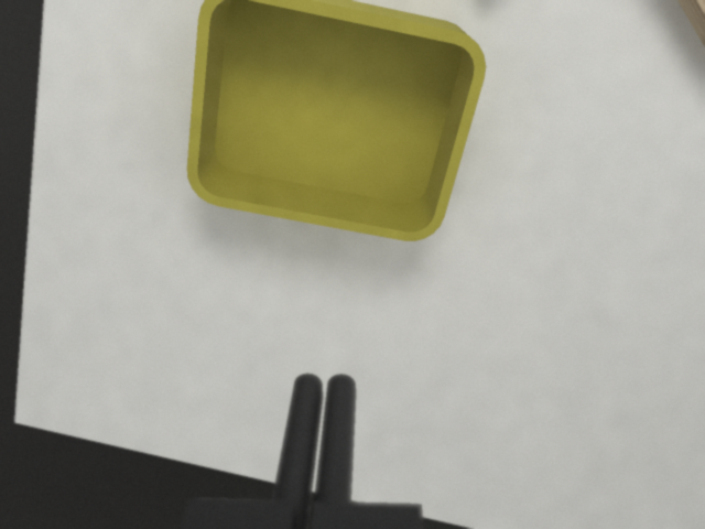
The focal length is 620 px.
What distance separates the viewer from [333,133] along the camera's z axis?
0.40 m

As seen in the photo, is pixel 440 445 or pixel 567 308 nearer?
pixel 567 308

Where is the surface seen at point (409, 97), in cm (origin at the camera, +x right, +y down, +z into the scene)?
(3.5, -10.4, 38.7)

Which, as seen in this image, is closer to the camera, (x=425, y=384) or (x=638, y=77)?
(x=638, y=77)

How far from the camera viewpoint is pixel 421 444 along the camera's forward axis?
523 mm

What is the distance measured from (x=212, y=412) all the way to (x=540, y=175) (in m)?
0.32

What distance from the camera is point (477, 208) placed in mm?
424

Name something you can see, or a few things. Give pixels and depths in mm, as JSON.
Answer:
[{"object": "bin", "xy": [332, 112], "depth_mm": 392}]

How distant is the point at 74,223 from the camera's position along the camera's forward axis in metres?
0.43

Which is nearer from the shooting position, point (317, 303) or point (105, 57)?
point (105, 57)

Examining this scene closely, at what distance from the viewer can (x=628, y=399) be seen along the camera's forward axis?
498mm

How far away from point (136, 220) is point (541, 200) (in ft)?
0.92

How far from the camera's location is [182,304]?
18.22 inches

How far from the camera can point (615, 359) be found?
48.0cm

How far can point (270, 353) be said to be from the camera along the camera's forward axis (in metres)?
0.48

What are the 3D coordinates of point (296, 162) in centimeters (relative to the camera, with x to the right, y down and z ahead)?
(-3.7, -6.7, 40.7)

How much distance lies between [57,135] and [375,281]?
0.771 ft

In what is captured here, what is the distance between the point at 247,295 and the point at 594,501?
36.1 centimetres
